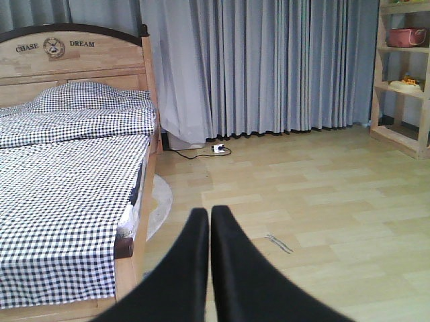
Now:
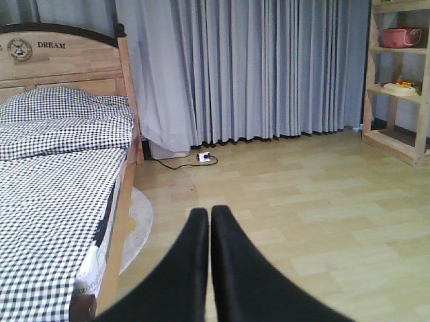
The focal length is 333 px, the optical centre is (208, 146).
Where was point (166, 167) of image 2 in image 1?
[183, 157]
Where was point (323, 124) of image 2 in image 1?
[333, 120]
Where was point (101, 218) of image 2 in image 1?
[134, 186]
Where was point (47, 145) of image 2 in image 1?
[82, 130]
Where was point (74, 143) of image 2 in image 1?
[105, 130]
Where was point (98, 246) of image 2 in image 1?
[133, 205]
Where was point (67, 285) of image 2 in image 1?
[111, 230]
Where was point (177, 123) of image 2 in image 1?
[193, 117]
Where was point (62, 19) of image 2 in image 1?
[91, 20]
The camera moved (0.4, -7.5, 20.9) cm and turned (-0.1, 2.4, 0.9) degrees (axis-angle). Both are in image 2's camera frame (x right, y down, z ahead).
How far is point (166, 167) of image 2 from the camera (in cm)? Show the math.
Same point in image 1: (183, 157)
Lens distortion: small
Without the rotation = (183, 157) rotated by (0.1, -2.4, -0.9) degrees = (169, 157)
Parallax in y = 157 - 167 = -10 px
Pixels from centre = 157 - 146 = 11 px
Depth = (focal length * move down - pixels from centre * move ahead) / parallax = (333 * (-7.5) - 11 * 20.9) / (-10) = (-2497.5 - 229.9) / (-10) = -2727.4 / (-10) = 272.7 cm
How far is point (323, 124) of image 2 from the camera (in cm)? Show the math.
Same point in image 1: (333, 120)
Lens distortion: small
Without the rotation = (333, 120) rotated by (0.1, -2.4, -0.9) degrees = (317, 118)
Parallax in x = 317 - 323 = -6 px, too small to triangulate
Depth ~ 304.3 cm
